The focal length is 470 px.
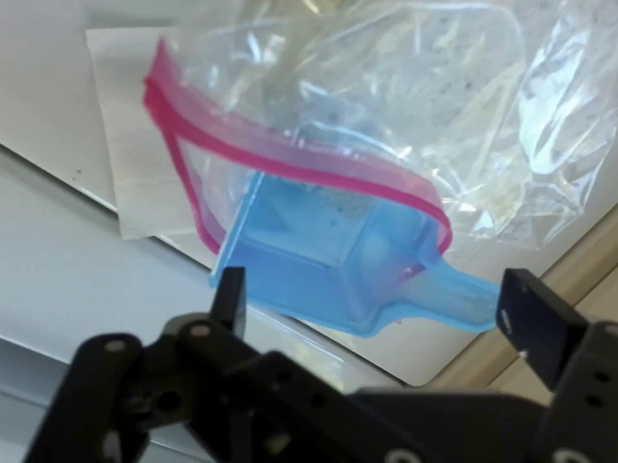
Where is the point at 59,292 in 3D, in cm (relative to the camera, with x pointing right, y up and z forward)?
(-12.3, -3.0, 22.6)

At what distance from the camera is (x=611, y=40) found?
26.7 cm

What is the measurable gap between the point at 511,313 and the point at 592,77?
0.624 feet

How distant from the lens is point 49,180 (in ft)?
0.665

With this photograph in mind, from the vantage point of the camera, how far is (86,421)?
0.082 meters

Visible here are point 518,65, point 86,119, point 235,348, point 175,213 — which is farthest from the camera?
point 518,65

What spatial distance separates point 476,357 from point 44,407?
301mm

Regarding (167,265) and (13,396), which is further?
(13,396)

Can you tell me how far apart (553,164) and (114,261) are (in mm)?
261

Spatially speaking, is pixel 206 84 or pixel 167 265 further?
pixel 167 265

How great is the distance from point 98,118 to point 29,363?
19.4cm

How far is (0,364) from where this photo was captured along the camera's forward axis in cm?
28.6

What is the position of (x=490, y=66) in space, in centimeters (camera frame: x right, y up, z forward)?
(9.1, 8.3, 24.4)

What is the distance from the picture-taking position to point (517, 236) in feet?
1.044

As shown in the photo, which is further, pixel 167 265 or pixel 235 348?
pixel 167 265

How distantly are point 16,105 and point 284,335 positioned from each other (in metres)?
0.187

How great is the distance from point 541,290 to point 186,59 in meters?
0.156

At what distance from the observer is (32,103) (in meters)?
0.185

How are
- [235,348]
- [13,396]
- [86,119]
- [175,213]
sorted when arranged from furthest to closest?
[13,396] > [175,213] > [86,119] > [235,348]

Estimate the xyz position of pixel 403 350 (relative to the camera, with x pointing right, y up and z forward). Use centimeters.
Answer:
(6.5, -8.3, 33.2)

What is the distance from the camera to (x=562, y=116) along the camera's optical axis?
0.924 ft

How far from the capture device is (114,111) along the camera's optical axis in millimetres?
196

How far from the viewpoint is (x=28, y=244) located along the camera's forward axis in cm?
21.1
